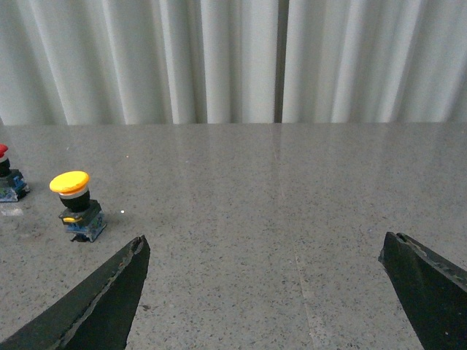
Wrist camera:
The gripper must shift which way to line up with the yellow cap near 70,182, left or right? left
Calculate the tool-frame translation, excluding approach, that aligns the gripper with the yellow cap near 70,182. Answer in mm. left: 183; down: 89
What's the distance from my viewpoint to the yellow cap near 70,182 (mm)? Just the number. 308
